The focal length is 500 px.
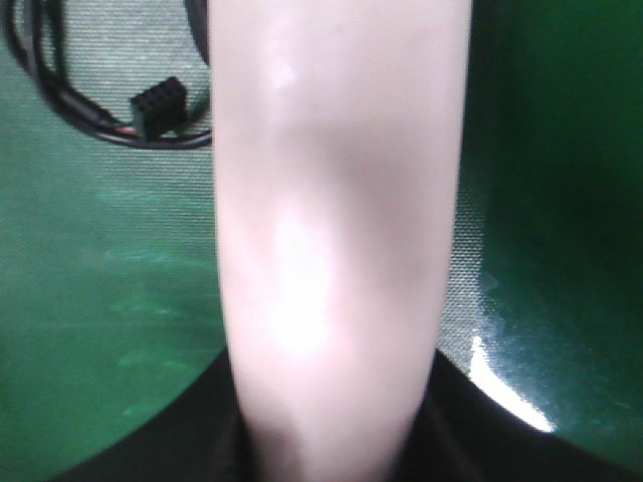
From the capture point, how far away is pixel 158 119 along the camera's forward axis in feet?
0.49

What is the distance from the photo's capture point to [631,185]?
0.15 metres

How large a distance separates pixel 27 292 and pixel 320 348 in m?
0.15

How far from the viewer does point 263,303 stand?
0.08m

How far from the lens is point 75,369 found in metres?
0.19

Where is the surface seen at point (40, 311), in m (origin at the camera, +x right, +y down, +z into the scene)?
(-0.102, 0.032, 0.182)

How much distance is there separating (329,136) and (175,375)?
0.14 m

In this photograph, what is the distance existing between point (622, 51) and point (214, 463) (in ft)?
0.49

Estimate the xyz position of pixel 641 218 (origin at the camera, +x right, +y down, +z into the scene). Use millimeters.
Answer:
(99, -2, 155)

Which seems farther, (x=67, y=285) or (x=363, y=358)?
(x=67, y=285)

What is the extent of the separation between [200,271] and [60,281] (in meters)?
0.05

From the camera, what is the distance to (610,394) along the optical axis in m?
0.18

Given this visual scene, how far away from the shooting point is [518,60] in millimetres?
143

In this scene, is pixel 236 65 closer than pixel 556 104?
Yes

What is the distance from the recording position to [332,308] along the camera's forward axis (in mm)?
78

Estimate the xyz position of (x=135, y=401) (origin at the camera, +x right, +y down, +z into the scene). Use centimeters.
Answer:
(-7.0, 6.7, 18.8)

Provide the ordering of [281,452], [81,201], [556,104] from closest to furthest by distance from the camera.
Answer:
[281,452]
[556,104]
[81,201]

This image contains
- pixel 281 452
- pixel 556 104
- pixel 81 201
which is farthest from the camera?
pixel 81 201

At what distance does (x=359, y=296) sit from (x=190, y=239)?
104 mm

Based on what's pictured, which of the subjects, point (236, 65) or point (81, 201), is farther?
point (81, 201)

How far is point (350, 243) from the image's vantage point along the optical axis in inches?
3.03

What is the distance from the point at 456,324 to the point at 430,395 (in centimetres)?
9.3

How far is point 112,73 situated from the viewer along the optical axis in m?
0.15
